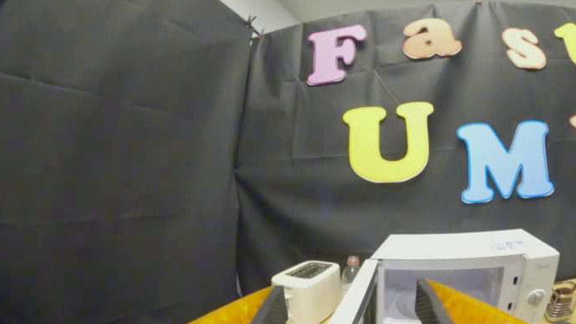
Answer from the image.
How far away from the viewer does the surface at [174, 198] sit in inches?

36.5 inches

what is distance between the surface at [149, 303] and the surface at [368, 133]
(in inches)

42.2 inches

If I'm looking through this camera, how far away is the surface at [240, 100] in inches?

51.4 inches

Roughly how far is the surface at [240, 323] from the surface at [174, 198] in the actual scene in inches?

36.1 inches

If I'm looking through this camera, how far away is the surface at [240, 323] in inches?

4.1 inches

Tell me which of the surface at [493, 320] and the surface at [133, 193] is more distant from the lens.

the surface at [133, 193]

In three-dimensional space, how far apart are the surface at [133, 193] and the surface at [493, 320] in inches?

37.4 inches

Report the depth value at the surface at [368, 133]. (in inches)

38.4 inches

